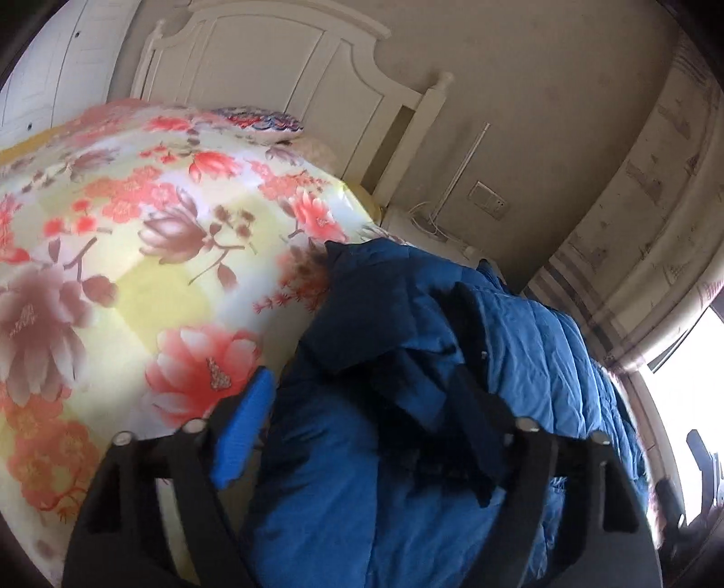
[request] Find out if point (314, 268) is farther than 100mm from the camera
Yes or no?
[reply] Yes
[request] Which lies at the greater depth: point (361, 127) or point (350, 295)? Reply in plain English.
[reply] Between point (361, 127) and point (350, 295), the more distant from the lens is point (361, 127).
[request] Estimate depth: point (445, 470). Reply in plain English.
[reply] From the lens, point (445, 470) is about 137mm away.
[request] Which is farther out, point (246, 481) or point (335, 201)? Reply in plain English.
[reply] Depth comparison of point (246, 481) and point (335, 201): the farther is point (335, 201).
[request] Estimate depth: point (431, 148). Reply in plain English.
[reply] From the viewpoint of this photo, point (431, 148) is 892mm away.
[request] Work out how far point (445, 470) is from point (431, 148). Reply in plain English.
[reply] A string stretched from point (445, 470) to point (431, 148) would measure 1021mm.
